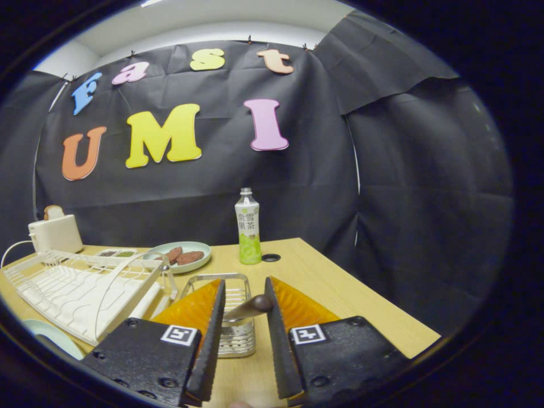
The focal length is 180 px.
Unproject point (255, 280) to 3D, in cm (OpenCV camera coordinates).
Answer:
(-3.0, 18.4, 35.3)

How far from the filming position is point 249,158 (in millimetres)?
724

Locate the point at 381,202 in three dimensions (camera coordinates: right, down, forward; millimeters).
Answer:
(490, -11, 702)

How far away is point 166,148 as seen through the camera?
0.626 meters

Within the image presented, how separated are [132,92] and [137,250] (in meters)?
0.878

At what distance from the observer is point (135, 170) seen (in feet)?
1.939

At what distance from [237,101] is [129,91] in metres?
0.591

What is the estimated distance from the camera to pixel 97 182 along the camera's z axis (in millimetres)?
529

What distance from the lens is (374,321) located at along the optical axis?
7.15 inches

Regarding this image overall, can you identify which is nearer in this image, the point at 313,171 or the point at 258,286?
the point at 258,286

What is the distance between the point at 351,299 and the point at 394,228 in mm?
536

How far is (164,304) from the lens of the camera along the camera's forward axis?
0.227m

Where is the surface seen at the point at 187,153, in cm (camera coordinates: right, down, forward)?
(-33.2, -23.6, 65.4)

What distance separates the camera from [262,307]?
101 millimetres

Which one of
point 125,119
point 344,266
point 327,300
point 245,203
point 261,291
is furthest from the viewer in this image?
point 344,266

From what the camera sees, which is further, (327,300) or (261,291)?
(261,291)

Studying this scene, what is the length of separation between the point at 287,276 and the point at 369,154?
2.327ft

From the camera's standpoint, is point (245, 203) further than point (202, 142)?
No

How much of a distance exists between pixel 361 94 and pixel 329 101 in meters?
0.204

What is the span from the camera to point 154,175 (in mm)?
620

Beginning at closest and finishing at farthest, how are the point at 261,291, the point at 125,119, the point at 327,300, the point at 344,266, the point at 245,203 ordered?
the point at 327,300 < the point at 261,291 < the point at 245,203 < the point at 125,119 < the point at 344,266

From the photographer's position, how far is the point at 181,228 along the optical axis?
2.173 feet

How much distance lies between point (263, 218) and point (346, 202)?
418mm
